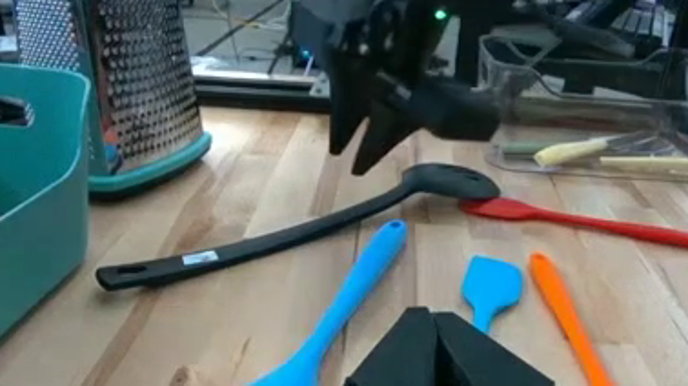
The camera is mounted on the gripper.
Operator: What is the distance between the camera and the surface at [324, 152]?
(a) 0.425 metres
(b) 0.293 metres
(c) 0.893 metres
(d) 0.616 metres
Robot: d
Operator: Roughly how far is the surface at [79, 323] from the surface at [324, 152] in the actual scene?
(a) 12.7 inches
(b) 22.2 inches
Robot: a
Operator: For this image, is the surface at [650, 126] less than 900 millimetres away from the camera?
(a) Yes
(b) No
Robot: a
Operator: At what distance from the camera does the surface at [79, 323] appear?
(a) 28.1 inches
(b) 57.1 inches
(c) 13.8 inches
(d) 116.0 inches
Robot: c
